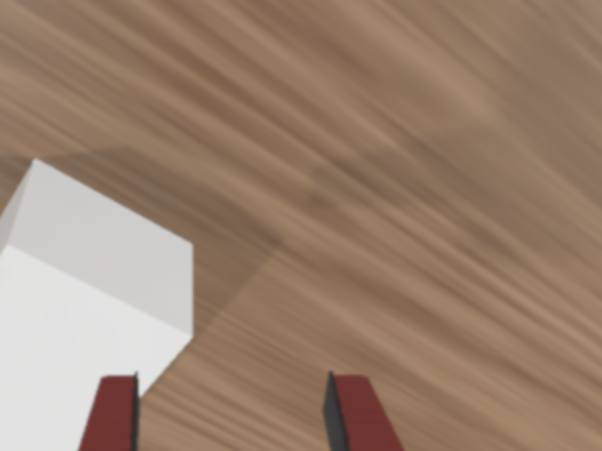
I want to know how far the point at x=589, y=335 is from the camera. 23.1 cm.
Camera distance of the point at x=148, y=214? 19.3 cm.
Which is further off, the point at x=492, y=308 or the point at x=484, y=107? The point at x=492, y=308.
